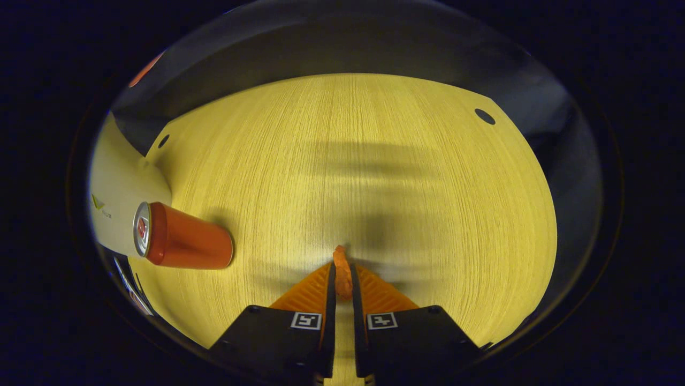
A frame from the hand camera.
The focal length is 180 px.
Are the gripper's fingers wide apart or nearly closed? They are nearly closed around a small orange object.
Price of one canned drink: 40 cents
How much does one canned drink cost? One canned drink costs 40 cents.
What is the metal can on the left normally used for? Holding a drink
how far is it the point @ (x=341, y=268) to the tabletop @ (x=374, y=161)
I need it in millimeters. approximately 144 mm
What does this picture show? A gripper with orange and black fingers holds a small orange object above a light wooden table, with a red-orange can and a white object on the left.
